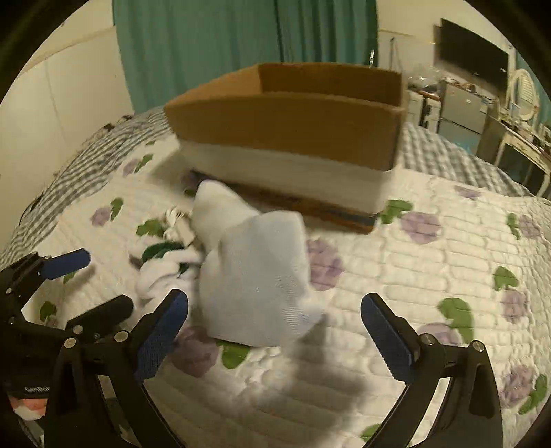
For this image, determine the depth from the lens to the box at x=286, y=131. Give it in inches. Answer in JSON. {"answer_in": 5.0}
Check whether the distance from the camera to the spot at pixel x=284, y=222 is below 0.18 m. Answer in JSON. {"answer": true}
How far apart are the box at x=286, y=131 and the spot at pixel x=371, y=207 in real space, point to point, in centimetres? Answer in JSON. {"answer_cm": 7.9}
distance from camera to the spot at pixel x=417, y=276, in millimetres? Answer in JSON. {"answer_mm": 135}
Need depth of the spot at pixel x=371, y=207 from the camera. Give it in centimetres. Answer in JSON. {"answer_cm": 14.0}
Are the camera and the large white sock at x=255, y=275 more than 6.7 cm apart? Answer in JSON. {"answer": true}
